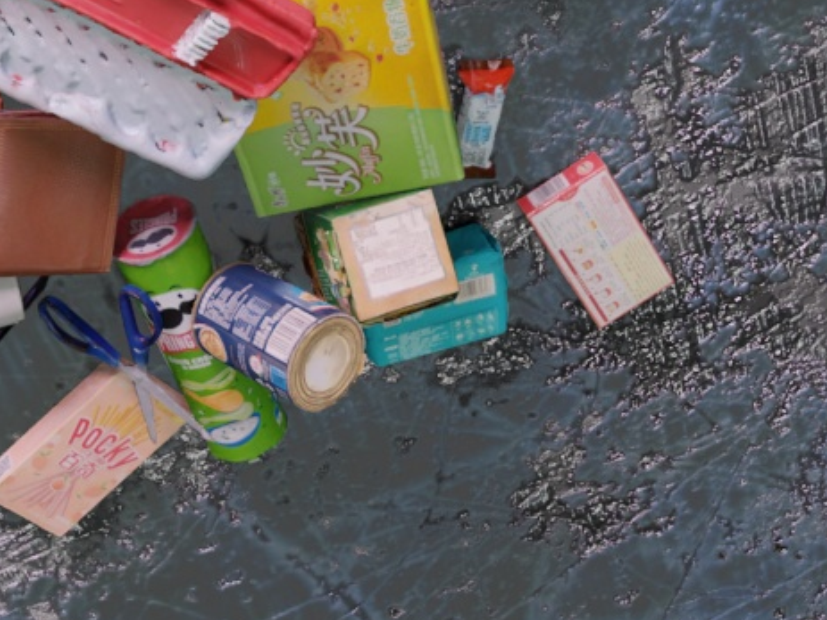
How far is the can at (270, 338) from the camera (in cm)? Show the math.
Opposite edges: (203, 287), (354, 379)
Physical span parallel to the image plane: about 12.8 cm
Span in the image = sqrt((354 - 203)^2 + (379 - 287)^2) = 177 px
Focal length: about 1640 px
Depth = focal length * physical span / span in the image = 1640 * 12.8 / 177 = 118.6 cm
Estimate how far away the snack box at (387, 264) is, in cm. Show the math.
Opposite edges: (311, 273), (447, 240)
Physical span parallel to the image plane: about 10.5 cm
Span in the image = sqrt((447 - 311)^2 + (273 - 240)^2) = 140 px
Depth = focal length * physical span / span in the image = 1640 * 10.5 / 140 = 123.0 cm
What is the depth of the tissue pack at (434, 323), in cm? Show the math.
Opposite edges: (361, 322), (507, 283)
Physical span parallel to the image plane: about 12.2 cm
Span in the image = sqrt((507 - 361)^2 + (322 - 283)^2) = 151 px
Depth = focal length * physical span / span in the image = 1640 * 12.2 / 151 = 132.5 cm
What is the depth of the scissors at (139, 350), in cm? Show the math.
Opposite edges: (38, 303), (208, 433)
Physical span parallel to the image plane: about 16.2 cm
Span in the image = sqrt((208 - 38)^2 + (433 - 303)^2) = 214 px
Depth = focal length * physical span / span in the image = 1640 * 16.2 / 214 = 124.1 cm
